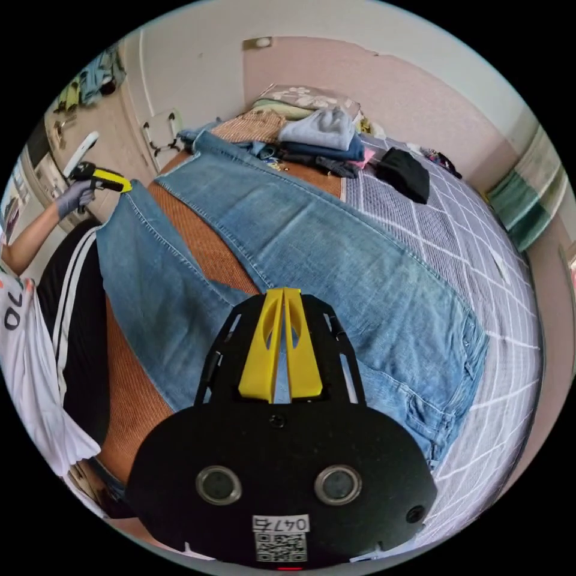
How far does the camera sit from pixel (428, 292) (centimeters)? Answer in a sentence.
The depth of pixel (428, 292) is 31.8cm.
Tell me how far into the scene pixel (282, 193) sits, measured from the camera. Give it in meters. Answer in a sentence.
Measured from the camera, pixel (282, 193) is 0.400m away.
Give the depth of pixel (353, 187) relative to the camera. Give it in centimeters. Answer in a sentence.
The range from the camera to pixel (353, 187) is 43.5cm.
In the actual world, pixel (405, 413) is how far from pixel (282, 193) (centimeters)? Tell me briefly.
Straight-line distance, pixel (405, 413) to pixel (282, 193): 56.8cm.
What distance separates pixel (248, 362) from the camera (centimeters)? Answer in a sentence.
Pixel (248, 362) appears at a camera distance of 7.0cm.
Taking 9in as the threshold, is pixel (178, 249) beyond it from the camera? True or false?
True
